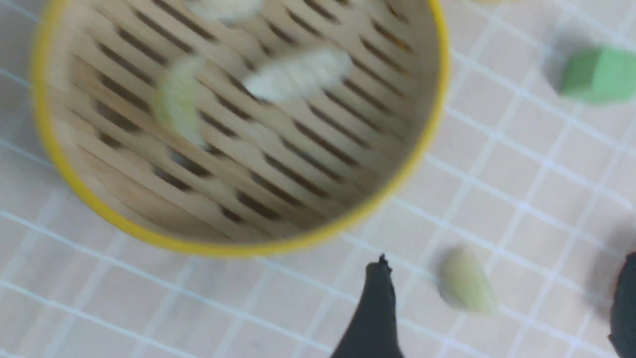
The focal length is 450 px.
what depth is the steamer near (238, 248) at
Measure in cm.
24.4 cm from the camera.
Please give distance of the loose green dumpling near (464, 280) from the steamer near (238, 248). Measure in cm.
Estimated: 17.0 cm.
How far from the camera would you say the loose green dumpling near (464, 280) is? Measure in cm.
Estimated at 32.4 cm.
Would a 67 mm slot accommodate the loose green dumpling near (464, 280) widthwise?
Yes.
